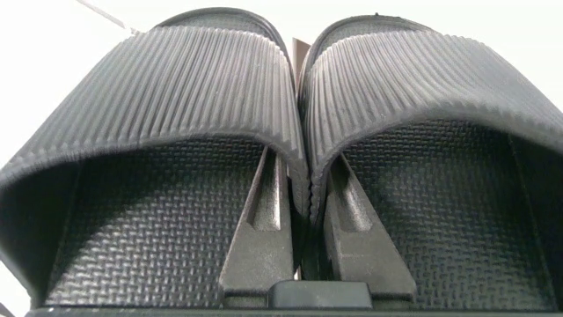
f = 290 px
distance from the surface at (496,36) to the surface at (427,166) is roughly 30.4 centimetres
In the real scene, the surface at (230,191) and the surface at (522,47) are separated by 38.4 centimetres, point to point.
Along the camera's viewing axis, the surface at (405,149) is 12.7 centimetres out.
The straight-line distance between the surface at (460,164) and the surface at (412,174) is 2.5 centimetres.
Judging by eye, the surface at (496,36) is 32.5 centimetres from the camera.
The camera is separated from the surface at (460,164) by 12.8 centimetres.
